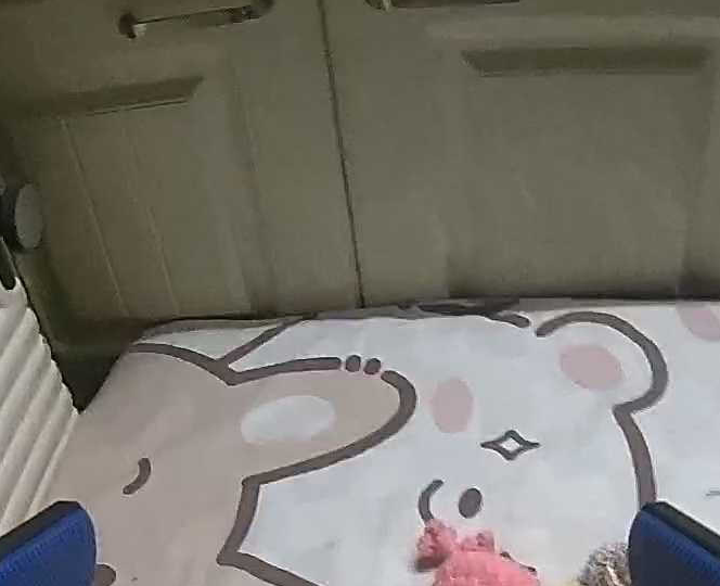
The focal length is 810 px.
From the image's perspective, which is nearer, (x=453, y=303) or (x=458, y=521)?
(x=458, y=521)

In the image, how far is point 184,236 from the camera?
62.7 cm

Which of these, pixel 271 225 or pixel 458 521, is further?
pixel 271 225

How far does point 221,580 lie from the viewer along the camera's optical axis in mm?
456

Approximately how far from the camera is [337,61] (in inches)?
20.97

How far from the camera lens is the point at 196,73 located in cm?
54.3

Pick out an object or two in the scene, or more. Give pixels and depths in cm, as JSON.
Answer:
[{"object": "bear-print mat", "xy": [525, 430], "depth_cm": 52.5}]

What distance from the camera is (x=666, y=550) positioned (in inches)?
4.65

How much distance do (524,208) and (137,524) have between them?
35.4 cm

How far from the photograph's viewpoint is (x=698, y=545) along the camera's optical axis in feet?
0.362

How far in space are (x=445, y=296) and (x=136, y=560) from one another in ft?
1.032

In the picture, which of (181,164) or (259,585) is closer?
(259,585)

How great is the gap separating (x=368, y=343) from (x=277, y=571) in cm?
20.8

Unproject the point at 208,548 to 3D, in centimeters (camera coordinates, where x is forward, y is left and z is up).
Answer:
(47.7, 9.3, -15.7)

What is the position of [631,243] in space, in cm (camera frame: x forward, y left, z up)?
(60.2, -20.9, 3.9)

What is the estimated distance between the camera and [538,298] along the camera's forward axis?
630mm

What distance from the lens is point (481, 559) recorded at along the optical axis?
15.61 inches

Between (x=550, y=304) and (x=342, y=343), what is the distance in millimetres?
164
